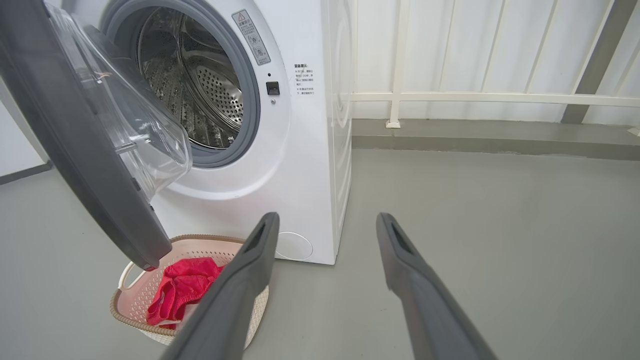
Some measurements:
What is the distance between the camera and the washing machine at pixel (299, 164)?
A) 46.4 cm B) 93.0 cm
A
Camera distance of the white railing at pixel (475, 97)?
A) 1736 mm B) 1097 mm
B
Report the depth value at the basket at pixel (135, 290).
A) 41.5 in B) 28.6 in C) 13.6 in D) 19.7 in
D
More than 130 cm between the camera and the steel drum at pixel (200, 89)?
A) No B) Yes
A
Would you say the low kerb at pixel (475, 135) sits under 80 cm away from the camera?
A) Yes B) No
B
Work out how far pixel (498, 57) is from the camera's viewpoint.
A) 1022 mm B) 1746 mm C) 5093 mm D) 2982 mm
A
